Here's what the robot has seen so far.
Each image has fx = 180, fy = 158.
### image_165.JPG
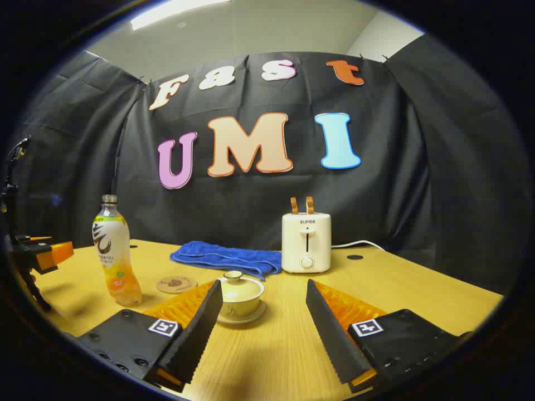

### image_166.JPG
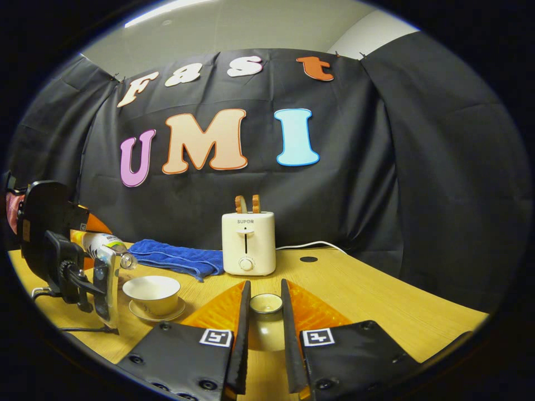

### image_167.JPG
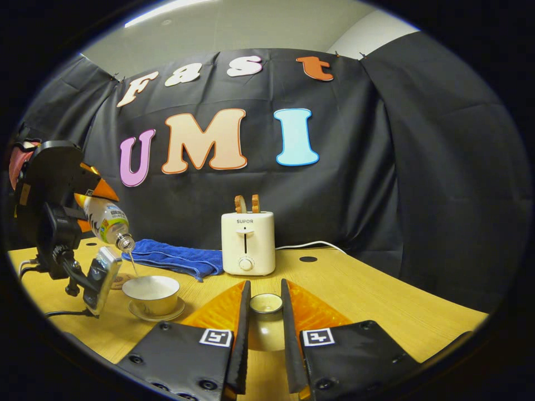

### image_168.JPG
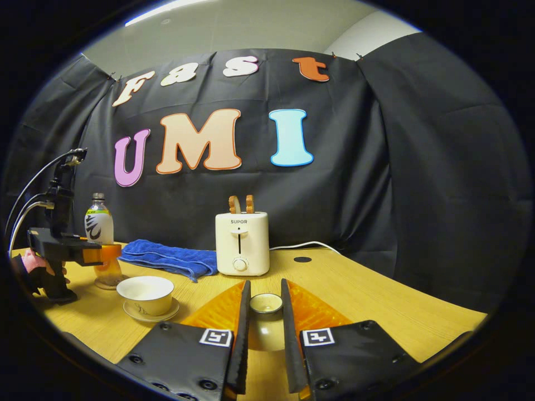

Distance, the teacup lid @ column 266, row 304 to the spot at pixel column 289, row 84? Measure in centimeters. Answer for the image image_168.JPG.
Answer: 104.1
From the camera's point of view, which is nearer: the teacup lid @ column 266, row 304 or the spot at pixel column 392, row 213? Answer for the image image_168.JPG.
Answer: teacup lid @ column 266, row 304
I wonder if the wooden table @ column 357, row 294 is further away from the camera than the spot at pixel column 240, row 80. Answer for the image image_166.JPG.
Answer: no
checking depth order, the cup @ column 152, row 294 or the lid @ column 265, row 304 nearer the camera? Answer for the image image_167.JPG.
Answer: lid
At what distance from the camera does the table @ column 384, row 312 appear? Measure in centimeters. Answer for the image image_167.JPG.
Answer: 18.6
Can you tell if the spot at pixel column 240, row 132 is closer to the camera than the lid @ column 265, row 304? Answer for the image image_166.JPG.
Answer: no
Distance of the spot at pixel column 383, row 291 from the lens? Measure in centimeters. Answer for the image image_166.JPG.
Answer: 26.0
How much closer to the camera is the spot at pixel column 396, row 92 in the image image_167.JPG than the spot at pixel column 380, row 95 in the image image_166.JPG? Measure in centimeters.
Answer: 13.0
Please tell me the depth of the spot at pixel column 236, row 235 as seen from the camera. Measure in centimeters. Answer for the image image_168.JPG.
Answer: 41.7
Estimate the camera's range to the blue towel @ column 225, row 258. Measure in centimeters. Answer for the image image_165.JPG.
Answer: 51.2
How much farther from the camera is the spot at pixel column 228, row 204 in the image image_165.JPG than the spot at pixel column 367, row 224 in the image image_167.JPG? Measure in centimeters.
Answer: 16.3
